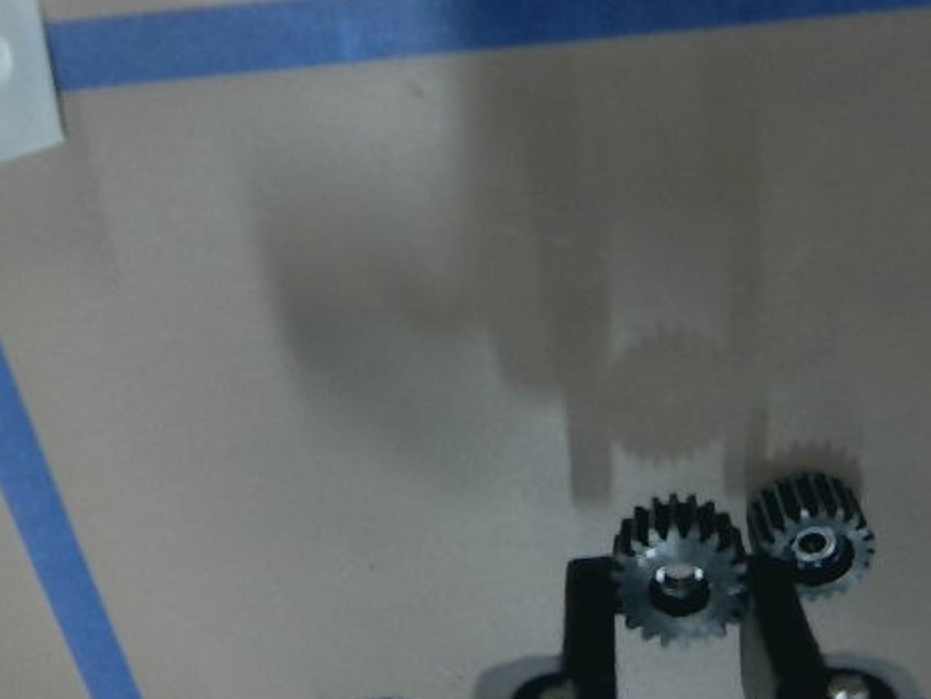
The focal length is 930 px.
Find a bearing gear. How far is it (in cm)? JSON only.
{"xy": [681, 549], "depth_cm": 14.6}
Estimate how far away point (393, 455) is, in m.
0.167
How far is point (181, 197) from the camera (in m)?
0.146
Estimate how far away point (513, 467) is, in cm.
17.0
